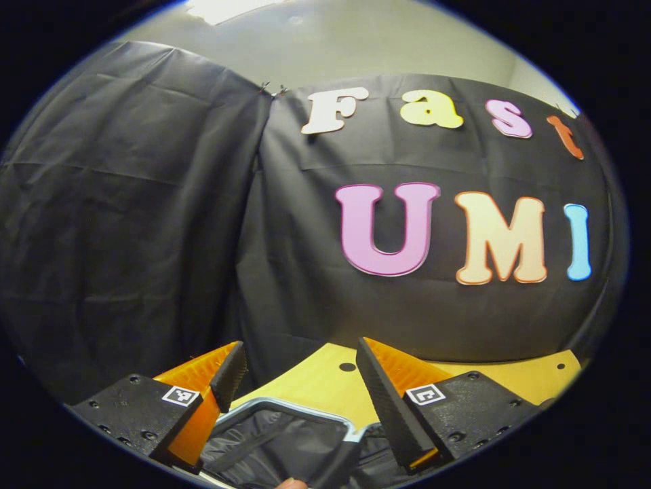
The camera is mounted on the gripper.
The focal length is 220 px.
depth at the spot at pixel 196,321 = 24.3 inches
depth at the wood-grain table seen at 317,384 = 18.6 inches
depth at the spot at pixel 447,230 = 22.1 inches
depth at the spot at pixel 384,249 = 25.6 inches
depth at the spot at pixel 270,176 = 31.5 inches
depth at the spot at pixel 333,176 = 28.6 inches
